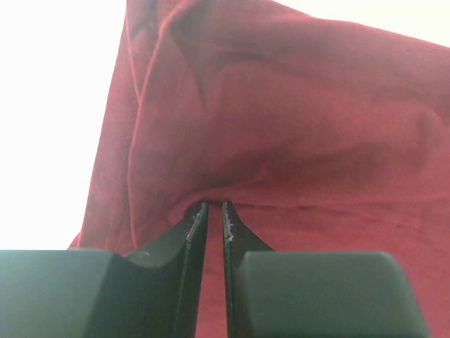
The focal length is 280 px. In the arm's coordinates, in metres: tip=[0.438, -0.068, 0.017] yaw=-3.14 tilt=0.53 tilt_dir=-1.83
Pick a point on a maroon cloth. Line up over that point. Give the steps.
Maroon cloth: at (296, 116)
Spot straight below the gripper: (213, 202)
Gap right in the picture ≈ 0.038 m
Gap up in the picture ≈ 0.047 m
Picture right, in the arm's axes = (cos(yaw), sin(yaw)) = (cos(-3.14), sin(-3.14)) = (-1.000, -0.002)
Picture up, in the arm's axes = (-sin(yaw), cos(yaw)) = (0.002, -1.000)
Move = gap right · picture right + gap up · picture up = 0.038 · (-1.000, -0.002) + 0.047 · (0.002, -1.000) = (-0.038, -0.047) m
New position = tip + move = (0.438, -0.068) + (-0.038, -0.047) = (0.400, -0.115) m
Length of the move = √((-0.038)² + (-0.047)²) = 0.060 m
Lined up before moving (within 0.02 m)? 0.060 ≥ 0.02, so no
